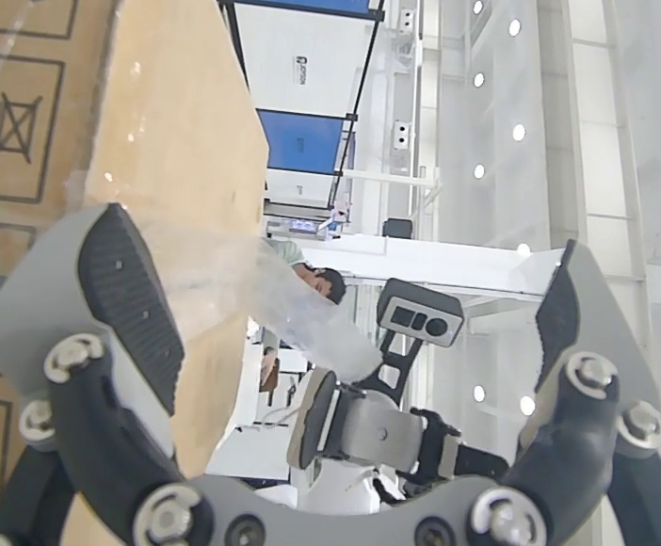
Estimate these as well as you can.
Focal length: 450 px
### which of pixel (529, 120) and pixel (362, 71) does the camera see from farther away
Pixel (529, 120).

### Could you tell me how far apart pixel (362, 71) and pixel (589, 285) really are? Answer in meters. A rough figure will do.
Approximately 3.7 m.

### What is the depth value of pixel (443, 252)? Answer in meters. A rough figure will do.
Approximately 5.4 m.

